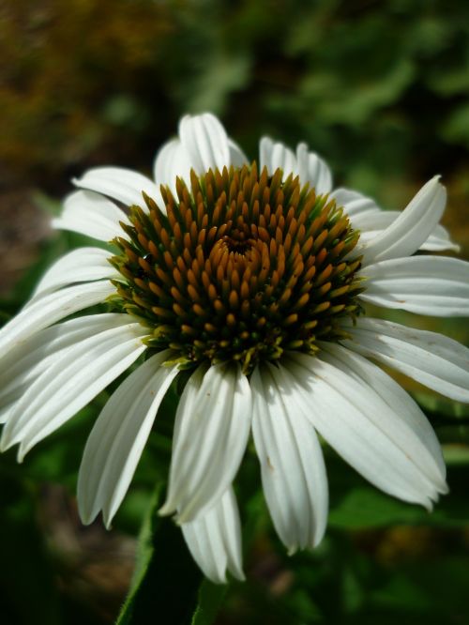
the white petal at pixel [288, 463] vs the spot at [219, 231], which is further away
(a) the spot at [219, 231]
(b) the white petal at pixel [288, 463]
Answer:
a
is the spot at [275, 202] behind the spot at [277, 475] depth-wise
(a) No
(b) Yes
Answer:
b
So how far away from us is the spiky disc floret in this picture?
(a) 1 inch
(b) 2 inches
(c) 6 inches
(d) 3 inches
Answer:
c
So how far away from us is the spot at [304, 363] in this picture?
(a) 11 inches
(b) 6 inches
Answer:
b
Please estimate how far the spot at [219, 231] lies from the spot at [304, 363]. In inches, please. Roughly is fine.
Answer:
1 inch
